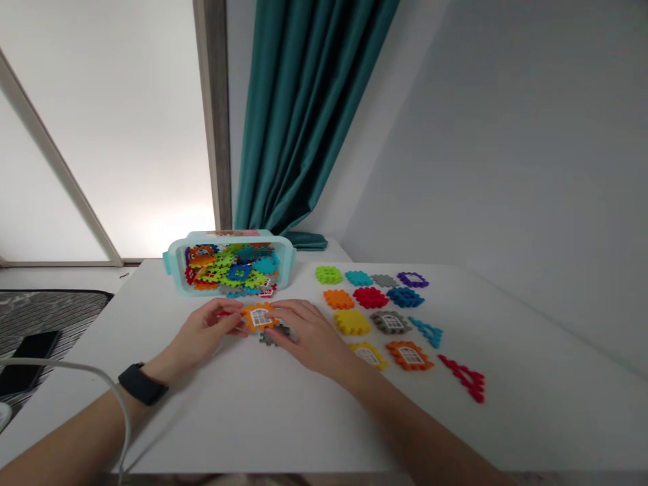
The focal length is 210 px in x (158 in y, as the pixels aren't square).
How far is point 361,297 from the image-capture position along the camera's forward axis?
19.74 inches

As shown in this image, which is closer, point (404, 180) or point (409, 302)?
point (409, 302)

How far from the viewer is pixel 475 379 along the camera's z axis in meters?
0.424

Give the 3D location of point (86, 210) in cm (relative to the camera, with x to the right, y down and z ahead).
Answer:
(-126.8, -24.5, 80.3)

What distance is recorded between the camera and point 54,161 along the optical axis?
0.596 metres

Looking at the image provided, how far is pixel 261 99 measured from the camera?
630mm

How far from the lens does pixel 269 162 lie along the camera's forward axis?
2.529 feet

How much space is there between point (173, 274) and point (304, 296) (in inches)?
11.51

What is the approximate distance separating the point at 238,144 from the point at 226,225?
1.705 feet

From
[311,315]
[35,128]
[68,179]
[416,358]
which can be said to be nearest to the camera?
[311,315]

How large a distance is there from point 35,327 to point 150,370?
1.895 ft

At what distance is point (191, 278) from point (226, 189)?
2.366ft

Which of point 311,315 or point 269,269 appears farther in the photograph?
point 269,269

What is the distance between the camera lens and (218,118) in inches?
28.53

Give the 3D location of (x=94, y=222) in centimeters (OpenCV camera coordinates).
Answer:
(-132.1, -15.9, 88.0)

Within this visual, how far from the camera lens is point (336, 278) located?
0.535 m

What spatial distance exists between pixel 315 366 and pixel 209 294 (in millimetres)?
260

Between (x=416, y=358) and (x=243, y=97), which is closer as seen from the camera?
(x=416, y=358)

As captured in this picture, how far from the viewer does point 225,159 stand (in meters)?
0.832

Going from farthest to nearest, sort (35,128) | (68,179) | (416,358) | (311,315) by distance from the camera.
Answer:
(68,179) > (35,128) > (416,358) > (311,315)

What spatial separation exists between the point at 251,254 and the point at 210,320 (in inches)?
8.89

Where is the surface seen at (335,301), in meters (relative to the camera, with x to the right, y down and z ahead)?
(0.020, 0.162, 0.475)

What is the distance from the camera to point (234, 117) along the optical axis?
0.760 metres
